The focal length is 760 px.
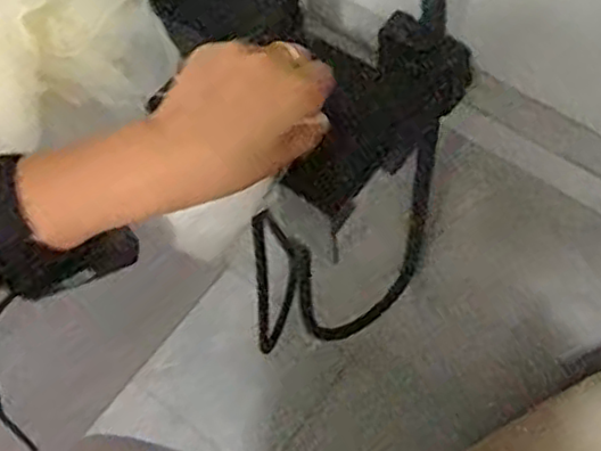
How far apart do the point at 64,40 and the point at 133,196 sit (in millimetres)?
146

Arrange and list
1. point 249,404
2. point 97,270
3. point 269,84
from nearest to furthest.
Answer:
point 269,84 < point 97,270 < point 249,404

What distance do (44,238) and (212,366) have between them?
1025mm

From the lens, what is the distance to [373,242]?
1.138 m

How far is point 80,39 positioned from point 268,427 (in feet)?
3.121

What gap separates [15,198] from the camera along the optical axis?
38.6 centimetres

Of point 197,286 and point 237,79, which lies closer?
point 237,79

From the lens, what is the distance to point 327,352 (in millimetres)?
1304

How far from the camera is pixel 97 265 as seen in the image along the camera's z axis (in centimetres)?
45.2

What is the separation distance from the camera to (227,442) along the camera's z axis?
4.316 feet

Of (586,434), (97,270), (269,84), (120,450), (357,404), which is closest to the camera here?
(269,84)

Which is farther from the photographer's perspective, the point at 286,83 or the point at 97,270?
the point at 97,270

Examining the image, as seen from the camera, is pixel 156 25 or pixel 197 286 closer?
pixel 156 25

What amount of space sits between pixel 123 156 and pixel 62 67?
0.128m

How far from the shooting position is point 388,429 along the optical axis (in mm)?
972

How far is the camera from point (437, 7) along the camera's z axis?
15.25 inches

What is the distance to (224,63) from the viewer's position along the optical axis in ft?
1.288

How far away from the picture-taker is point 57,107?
49.2 centimetres

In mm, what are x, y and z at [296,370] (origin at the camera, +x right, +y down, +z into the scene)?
(-6, 251, 1325)

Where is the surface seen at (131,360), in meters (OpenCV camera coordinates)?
(-0.296, 0.236, 1.363)

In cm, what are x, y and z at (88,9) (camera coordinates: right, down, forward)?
(-13.1, -13.3, 47.1)

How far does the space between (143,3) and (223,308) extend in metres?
0.960
